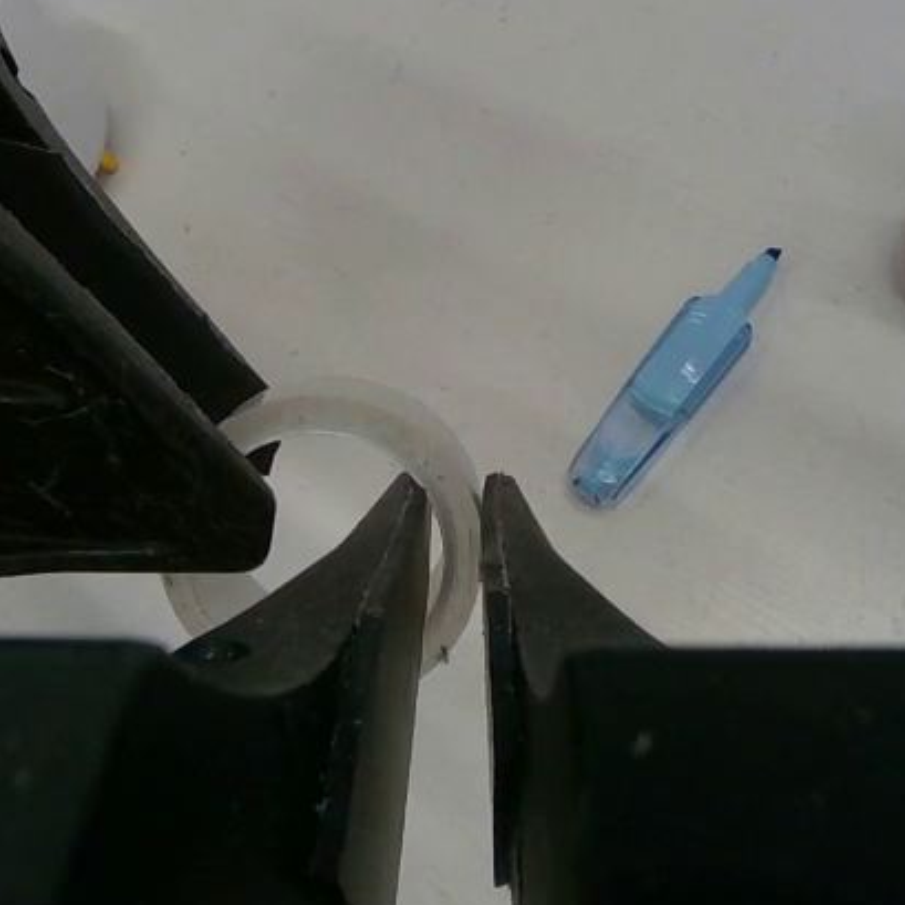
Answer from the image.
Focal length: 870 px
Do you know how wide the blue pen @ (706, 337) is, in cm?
2.4
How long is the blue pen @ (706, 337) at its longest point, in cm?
11.7
